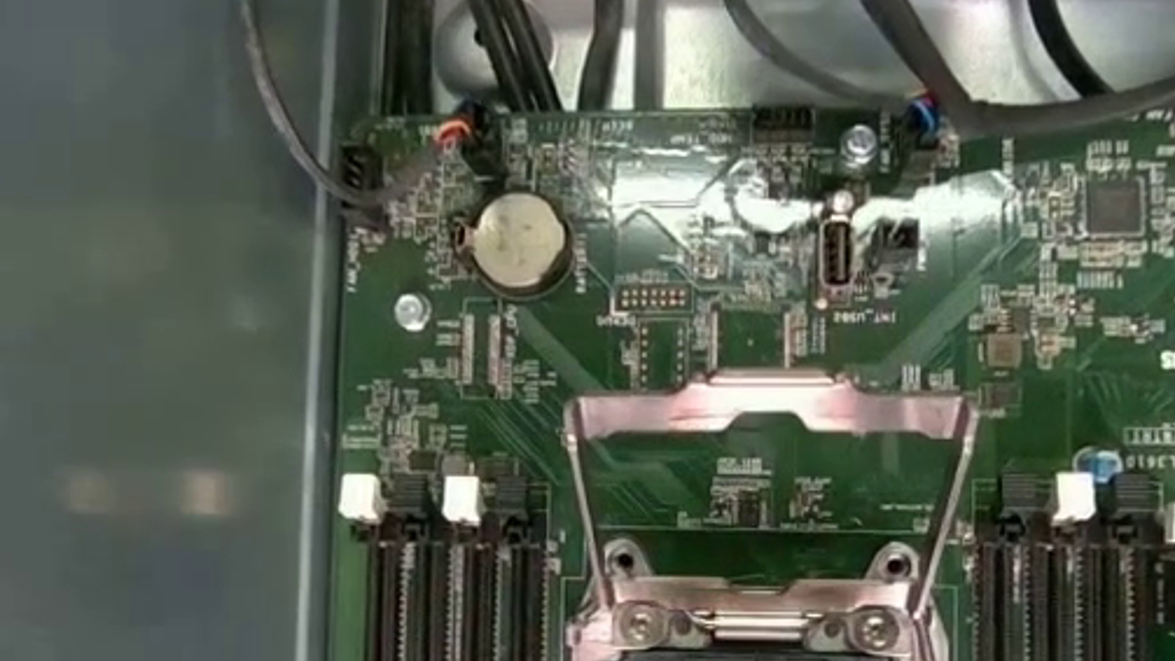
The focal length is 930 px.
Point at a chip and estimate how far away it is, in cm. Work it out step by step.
Pixel: (1113, 199)
Opposite edges: (1085, 206), (1143, 206)
Size in pixels = 1143 − 1085 = 58 px
Actual size ≈ 1.2 cm
Depth = focal length × actual size / size in pixels = 930 × 1.2 / 58 = 19.2 cm
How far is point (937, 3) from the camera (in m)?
0.208
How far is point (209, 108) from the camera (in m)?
0.154
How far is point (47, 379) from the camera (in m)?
0.119
